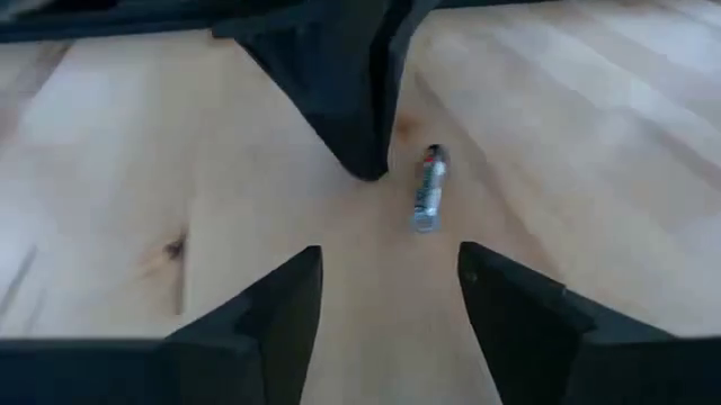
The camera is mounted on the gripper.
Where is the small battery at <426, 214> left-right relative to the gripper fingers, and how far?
1.6 cm right

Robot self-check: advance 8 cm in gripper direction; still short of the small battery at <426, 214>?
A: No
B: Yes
A: No

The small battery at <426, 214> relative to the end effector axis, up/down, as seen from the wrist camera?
0.2 cm up

